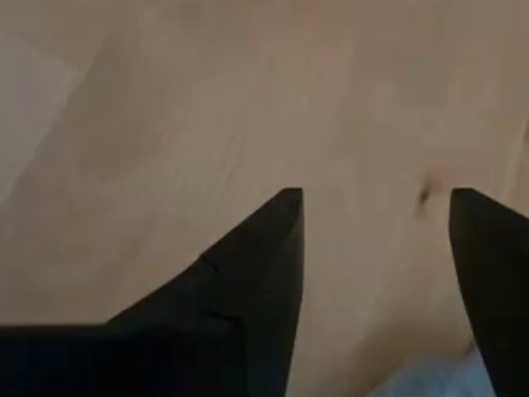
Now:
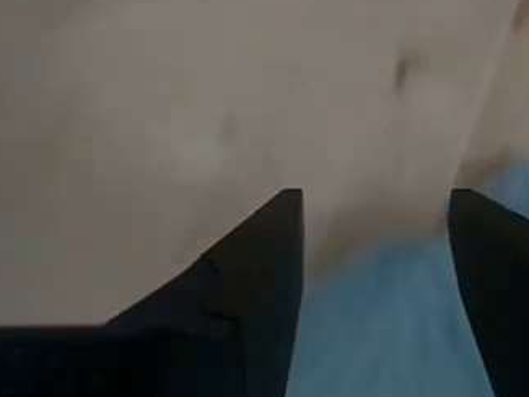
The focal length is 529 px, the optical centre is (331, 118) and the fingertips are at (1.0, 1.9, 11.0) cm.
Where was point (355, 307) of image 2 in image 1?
out of view
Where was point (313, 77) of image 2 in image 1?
[341, 204]
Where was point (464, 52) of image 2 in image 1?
[481, 171]
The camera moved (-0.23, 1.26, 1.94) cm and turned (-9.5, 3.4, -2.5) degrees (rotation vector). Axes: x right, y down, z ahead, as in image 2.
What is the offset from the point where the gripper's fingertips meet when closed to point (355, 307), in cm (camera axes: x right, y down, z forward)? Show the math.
Match in image 1: out of view, so can't triangulate
Depth by eye ~ 17.8 cm
Right of the camera = (x - centre x) * depth / focal length = (355 - 331) * 17.8 / 529 = 0.8 cm
Down from the camera = (y - centre y) * depth / focal length = (307 - 118) * 17.8 / 529 = 6.4 cm
Offset = (right, down, depth) - fingertips = (0.8, 6.4, 17.8) - (1.0, 1.9, 11.0) = (-0.2, 4.5, 6.8) cm
Would closing now pinch that exact spot? no
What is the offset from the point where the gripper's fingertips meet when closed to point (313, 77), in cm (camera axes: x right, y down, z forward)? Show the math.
Match in image 1: (341, 204)
Lens distortion: small
Corrected for the turn = (341, 204) rotated by (9.5, -3.4, 2.5) degrees = (308, 115)
Disparity in y = 115 - 77 = 38 px
Pixels from centre = 115 - 118 = -3 px
Depth = (focal length * move down - pixels from centre * move ahead) / disparity = (529 * 1.26 - (-3) * 1.94) / 38 = (666.54 - (-5.82)) / 38 = 672.36 / 38 = 17.7 cm
Right of the camera = (x - centre x) * depth / focal length = (313 - 331) * 17.7 / 529 = -0.6 cm
Down from the camera = (y - centre y) * depth / focal length = (77 - 118) * 17.7 / 529 = -1.4 cm
Offset = (right, down, depth) - fingertips = (-0.6, -1.4, 17.7) - (1.0, 1.9, 11.0) = (-1.6, -3.3, 6.7) cm
Would closing now pinch that exact spot? no
